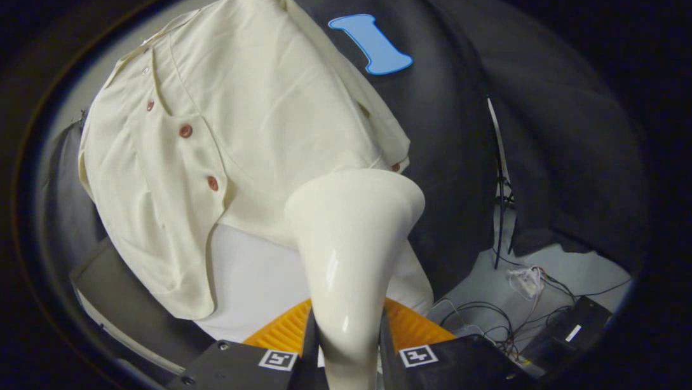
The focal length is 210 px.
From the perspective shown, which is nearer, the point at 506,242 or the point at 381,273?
the point at 381,273

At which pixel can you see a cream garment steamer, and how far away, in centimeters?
(352, 256), 10.2 centimeters

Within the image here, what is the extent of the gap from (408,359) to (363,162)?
149 mm

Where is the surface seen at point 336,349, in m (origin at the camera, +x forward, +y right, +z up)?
(0.084, -0.006, -0.096)

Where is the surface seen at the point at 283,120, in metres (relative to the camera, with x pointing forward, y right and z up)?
(0.154, -0.050, 0.070)

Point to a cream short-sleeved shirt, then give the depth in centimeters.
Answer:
[223,136], 14.8 centimeters

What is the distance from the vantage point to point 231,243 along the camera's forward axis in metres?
0.155

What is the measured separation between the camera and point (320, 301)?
9.9 cm

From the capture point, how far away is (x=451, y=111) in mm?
476

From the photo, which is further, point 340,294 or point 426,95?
point 426,95

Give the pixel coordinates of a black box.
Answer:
(574,329)

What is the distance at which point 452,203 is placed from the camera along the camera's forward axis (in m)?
0.588

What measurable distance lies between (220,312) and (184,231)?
11.1 centimetres

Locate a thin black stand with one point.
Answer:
(501,193)

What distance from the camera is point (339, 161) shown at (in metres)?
0.162

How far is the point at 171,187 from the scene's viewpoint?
121 mm

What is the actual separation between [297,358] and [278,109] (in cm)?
18.6

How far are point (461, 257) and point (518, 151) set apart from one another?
0.549 metres

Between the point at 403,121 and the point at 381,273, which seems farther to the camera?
the point at 403,121

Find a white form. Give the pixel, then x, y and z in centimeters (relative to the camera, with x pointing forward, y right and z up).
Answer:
(255,281), at (15.4, -7.9, -8.4)

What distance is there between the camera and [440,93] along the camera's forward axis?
45.5 cm

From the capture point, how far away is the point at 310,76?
148mm
